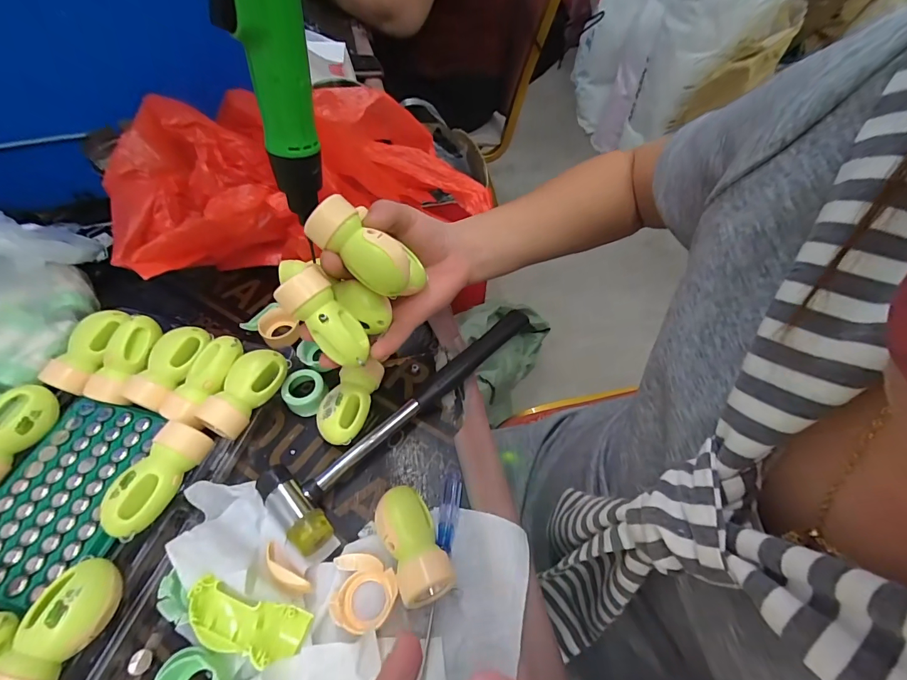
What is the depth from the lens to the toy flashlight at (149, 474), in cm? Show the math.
Edges: (195, 428), (106, 534)
Physical size across the view ≈ 8.9 cm
Apparent size = √((195 − 106)² + (534 − 428)²) = 138 px
Focal length ≈ 400 px
Distance = focal length × physical size / apparent size = 400 × 8.9 / 138 = 25.8 cm
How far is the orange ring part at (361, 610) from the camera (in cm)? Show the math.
Edges: (362, 553), (362, 635)
Physical size across the view ≈ 5.0 cm
Apparent size = 635 − 553 = 82 px
Distance = focal length × physical size / apparent size = 400 × 5.0 / 82 = 24.4 cm
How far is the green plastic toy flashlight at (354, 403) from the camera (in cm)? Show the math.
Edges: (370, 360), (335, 445)
Physical size across the view ≈ 7.2 cm
Apparent size = √((370 − 335)² + (445 − 360)²) = 92 px
Distance = focal length × physical size / apparent size = 400 × 7.2 / 92 = 31.3 cm
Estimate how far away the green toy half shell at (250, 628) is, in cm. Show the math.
Edges: (187, 594), (305, 637)
Physical size across the view ≈ 6.9 cm
Apparent size = √((305 − 187)² + (637 − 594)²) = 126 px
Distance = focal length × physical size / apparent size = 400 × 6.9 / 126 = 21.9 cm
